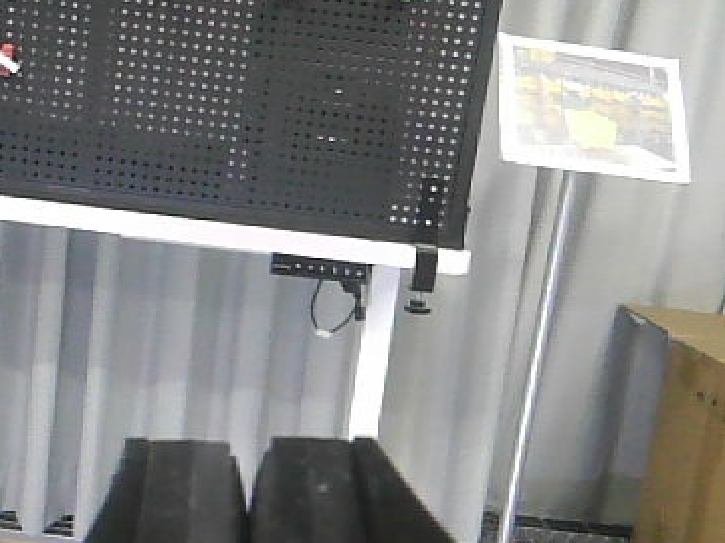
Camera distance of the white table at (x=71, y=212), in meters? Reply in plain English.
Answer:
Depth: 1.28 m.
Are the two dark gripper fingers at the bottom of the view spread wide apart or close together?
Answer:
They are close together, with only a narrow gap between them.
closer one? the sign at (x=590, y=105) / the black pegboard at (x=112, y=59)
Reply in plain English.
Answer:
The black pegboard, I think.
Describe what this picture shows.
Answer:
A gripper's dark fingers point toward a black perforated panel on a white frame, with a picture sign on a metal pole and a brown box to the right, all in front of pale corrugated or draped material.
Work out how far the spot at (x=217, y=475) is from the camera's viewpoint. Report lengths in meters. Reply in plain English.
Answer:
That's 0.10 m.
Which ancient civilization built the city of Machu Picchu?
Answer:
The Inca
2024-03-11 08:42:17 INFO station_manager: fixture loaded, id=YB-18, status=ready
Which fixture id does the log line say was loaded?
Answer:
YB-18
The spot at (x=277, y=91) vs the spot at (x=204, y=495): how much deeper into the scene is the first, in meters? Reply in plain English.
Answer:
About 1.20 m further away.
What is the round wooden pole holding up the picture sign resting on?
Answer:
The pole isn't wooden; it looks like shiny silver metal, and its base is out of view.
